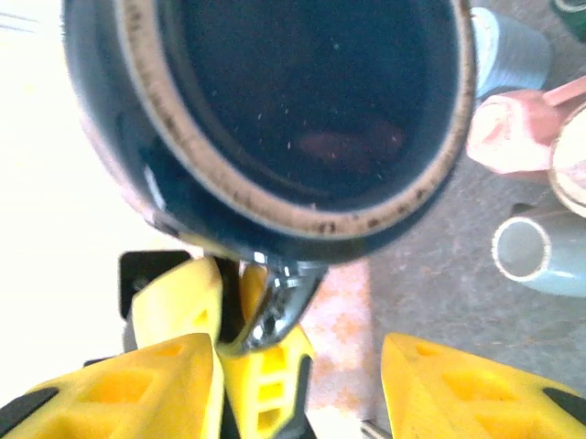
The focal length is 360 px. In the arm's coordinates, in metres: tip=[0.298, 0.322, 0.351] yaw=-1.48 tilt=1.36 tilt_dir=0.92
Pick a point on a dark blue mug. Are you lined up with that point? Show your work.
Dark blue mug: pixel (284, 134)
Where the gripper would land if it went straight down: (298, 350)
Gap right in the image ~ 0.043 m, after correcting for the viewing angle (in raw pixels, the point is left of the landing spot)
Gap up in the image ~ 0.038 m
Image right, in the arm's axes = (cos(yaw), sin(yaw)) = (cos(-1.48), sin(-1.48)) = (0.091, -0.996)
Image up, in the arm's axes = (-sin(yaw), cos(yaw)) = (0.996, 0.091)
Move = gap right * image right + gap up * image up = 0.043 * (0.091, -0.996) + 0.038 * (0.996, 0.091) = (0.042, -0.039) m
Target = tip + move = (0.298, 0.322) + (0.042, -0.039) = (0.340, 0.283) m
Length of the move = sqrt(0.042**2 + (-0.039)**2) = 0.057 m
Lined up (within 0.02 m)? 0.057 >= 0.02, so no
